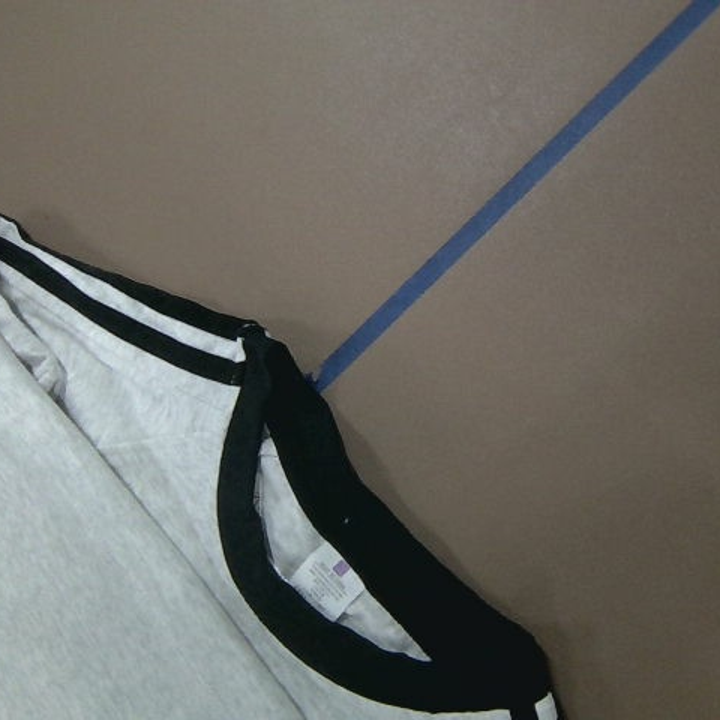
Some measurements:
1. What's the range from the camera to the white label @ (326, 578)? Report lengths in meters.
0.283 m
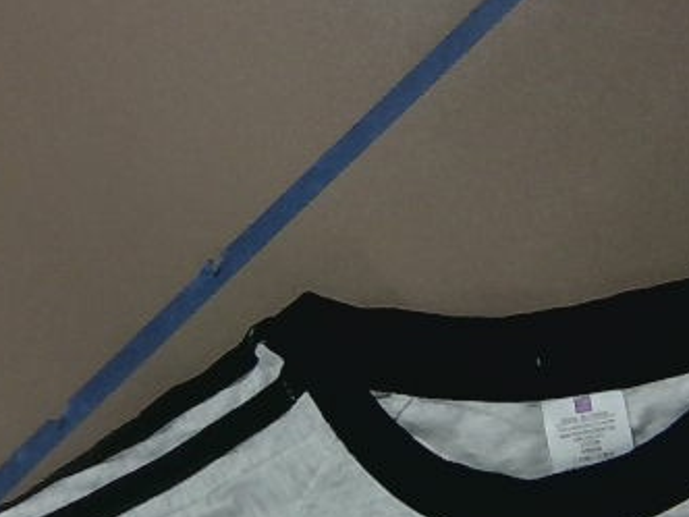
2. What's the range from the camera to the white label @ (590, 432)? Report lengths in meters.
0.302 m
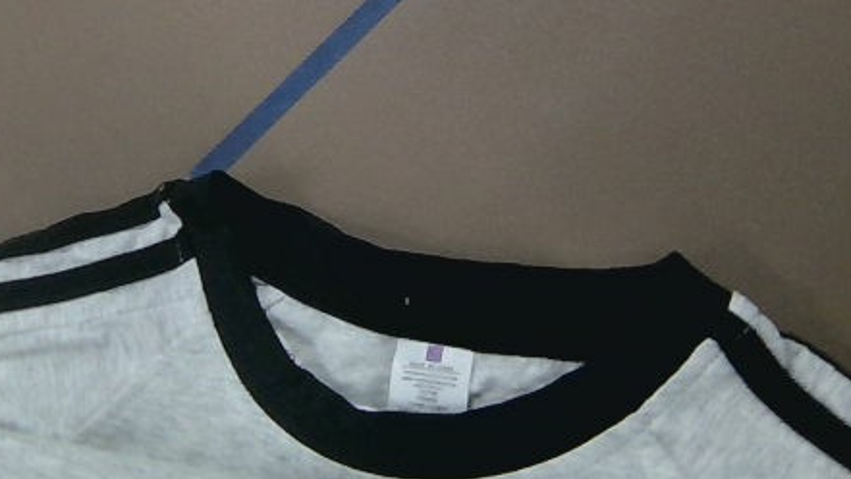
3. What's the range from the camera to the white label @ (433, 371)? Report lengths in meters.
0.291 m
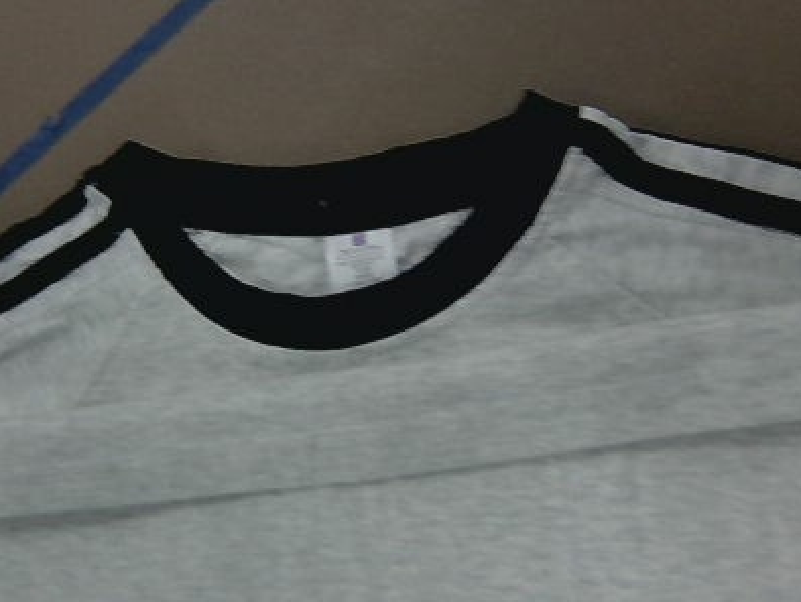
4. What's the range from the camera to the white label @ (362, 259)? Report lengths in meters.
0.356 m
